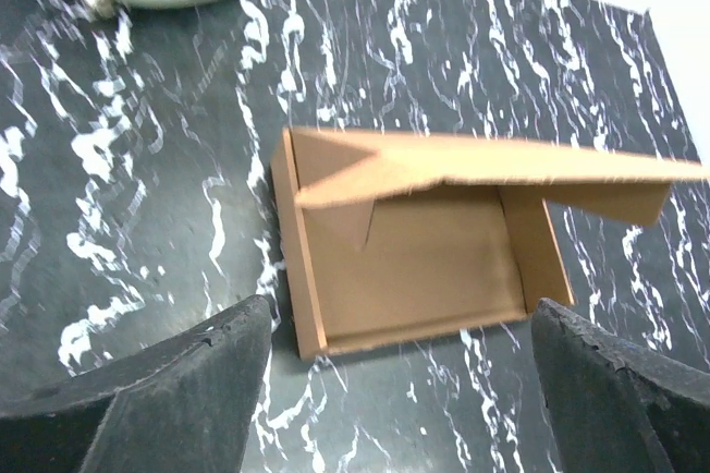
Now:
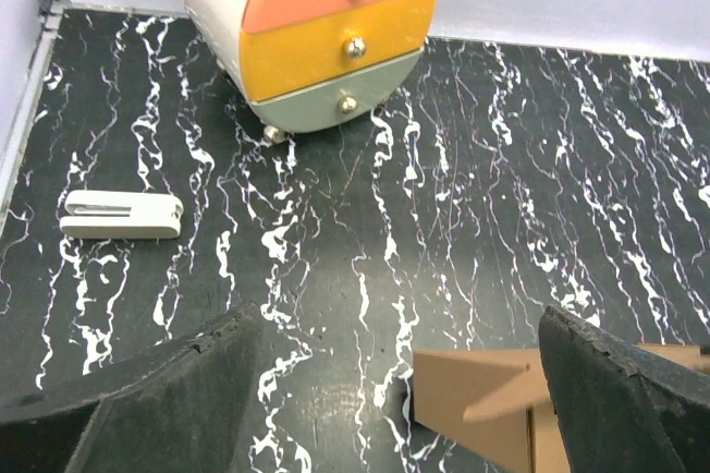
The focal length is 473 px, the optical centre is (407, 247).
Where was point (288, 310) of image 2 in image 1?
[110, 244]
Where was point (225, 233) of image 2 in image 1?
[14, 132]
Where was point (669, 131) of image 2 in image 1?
[573, 72]
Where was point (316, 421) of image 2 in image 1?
hidden
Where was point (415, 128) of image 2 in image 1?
[298, 25]
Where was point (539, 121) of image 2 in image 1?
[444, 40]
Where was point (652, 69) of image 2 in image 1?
[564, 2]
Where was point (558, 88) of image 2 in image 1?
[467, 6]
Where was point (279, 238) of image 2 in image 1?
[101, 147]
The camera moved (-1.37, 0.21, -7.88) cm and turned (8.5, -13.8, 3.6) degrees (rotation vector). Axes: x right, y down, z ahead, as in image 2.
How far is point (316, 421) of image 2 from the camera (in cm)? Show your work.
In image 1: hidden, so can't triangulate
Depth by eye ≈ 43.2 cm
